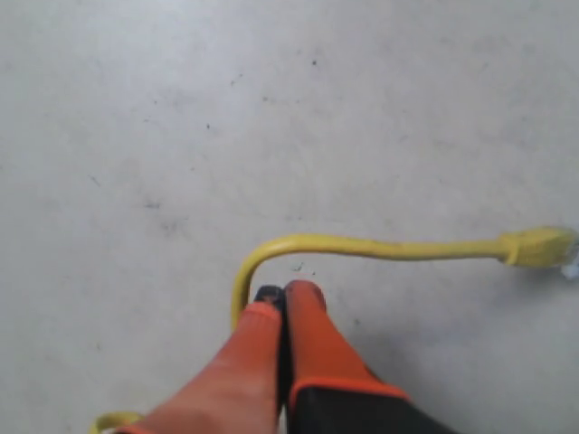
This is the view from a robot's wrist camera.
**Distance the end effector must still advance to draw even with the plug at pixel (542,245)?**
0.026 m from the fingertips.

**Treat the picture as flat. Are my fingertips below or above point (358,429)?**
In the picture, the fingertips are above point (358,429).

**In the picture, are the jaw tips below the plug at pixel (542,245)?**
Yes.

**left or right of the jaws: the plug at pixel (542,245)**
From what I can see, right.

